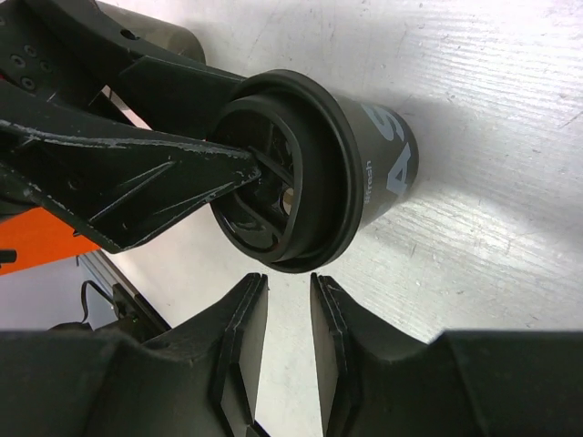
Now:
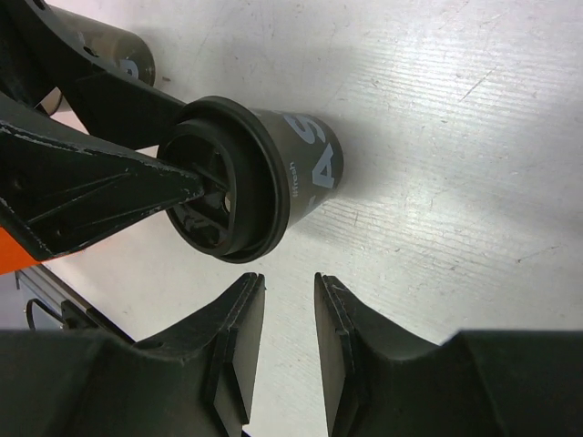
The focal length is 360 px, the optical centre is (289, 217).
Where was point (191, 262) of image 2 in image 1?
[234, 267]
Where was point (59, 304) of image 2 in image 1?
[111, 286]
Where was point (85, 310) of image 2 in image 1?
[133, 296]
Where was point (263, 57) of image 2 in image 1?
[321, 60]
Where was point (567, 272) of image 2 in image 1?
out of view
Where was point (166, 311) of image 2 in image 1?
hidden
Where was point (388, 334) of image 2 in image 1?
on the gripper
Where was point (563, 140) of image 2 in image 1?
out of view
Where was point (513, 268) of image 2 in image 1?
out of view
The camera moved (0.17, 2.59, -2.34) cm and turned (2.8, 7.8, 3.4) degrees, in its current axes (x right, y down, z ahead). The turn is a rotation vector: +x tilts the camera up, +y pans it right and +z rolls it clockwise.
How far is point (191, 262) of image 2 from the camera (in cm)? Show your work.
Same point in image 1: (234, 267)
Lens distortion: small
Corrected for the turn = (234, 267) rotated by (-2.8, -7.8, -3.4) degrees = (186, 292)
Shift in y = 292 - 262 = 30 px
Pixels from centre = 292 - 217 = 75 px
Depth = (focal length · move down - pixels from centre · move ahead) / shift = (360 · 2.59 - 75 · (-2.34)) / 30 = (932.4 - (-175.5)) / 30 = 1107.9 / 30 = 36.9 cm
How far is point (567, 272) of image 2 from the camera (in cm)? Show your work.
Same point in image 1: out of view, so can't triangulate
Depth by eye ≈ 19.1 cm
